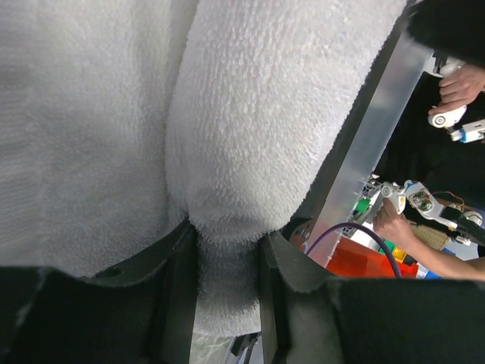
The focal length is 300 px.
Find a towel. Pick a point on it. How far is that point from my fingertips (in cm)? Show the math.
Where the fingertips would meet: pixel (229, 219), depth ≈ 14.9 cm
Towel: pixel (275, 70), depth ≈ 9.1 cm
Ahead = object depth - fingertip depth = 9.1 - 14.9 = -5.8 cm
Right of the fingertips ≈ 1.6 cm
Down from the fingertips ≈ -5.3 cm
Total distance = sqrt(ahead^2 + right^2 + down^2) = sqrt((-5.8)^2 + 1.6^2 + (-5.3)^2) = 8.0 cm
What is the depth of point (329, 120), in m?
0.104
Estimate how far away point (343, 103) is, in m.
0.103
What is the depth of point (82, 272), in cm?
12.1
